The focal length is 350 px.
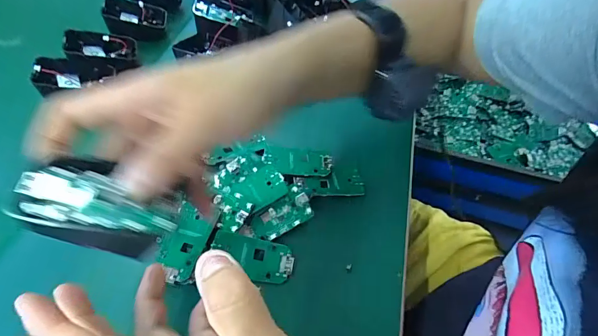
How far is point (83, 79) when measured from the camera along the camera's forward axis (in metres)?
0.354

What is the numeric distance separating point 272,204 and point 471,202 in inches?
18.73

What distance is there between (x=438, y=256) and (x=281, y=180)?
259mm

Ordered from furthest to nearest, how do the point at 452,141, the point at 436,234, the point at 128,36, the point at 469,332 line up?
the point at 452,141 → the point at 436,234 → the point at 128,36 → the point at 469,332

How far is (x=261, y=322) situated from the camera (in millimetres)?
138

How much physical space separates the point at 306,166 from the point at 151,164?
16.5 cm

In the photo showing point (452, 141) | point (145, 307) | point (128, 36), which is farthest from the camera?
point (452, 141)

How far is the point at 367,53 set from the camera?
24.1 centimetres

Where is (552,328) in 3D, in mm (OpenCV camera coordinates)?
(142, 90, 199)

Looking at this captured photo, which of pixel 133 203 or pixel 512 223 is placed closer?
pixel 133 203

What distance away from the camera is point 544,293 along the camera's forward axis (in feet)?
0.691

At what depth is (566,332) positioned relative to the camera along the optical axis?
0.188 meters

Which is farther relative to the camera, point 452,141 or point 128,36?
point 452,141

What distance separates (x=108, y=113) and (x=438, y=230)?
0.424 meters

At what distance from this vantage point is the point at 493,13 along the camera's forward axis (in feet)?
0.891

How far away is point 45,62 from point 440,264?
1.597 feet

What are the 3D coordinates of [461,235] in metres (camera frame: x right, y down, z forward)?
(0.216, 0.089, 0.470)

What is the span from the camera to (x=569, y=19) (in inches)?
9.05

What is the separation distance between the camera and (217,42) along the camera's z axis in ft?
1.309

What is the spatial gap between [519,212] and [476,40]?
0.447 metres

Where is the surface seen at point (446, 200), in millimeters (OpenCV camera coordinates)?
(269, 59, 639)

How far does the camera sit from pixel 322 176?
0.315 m
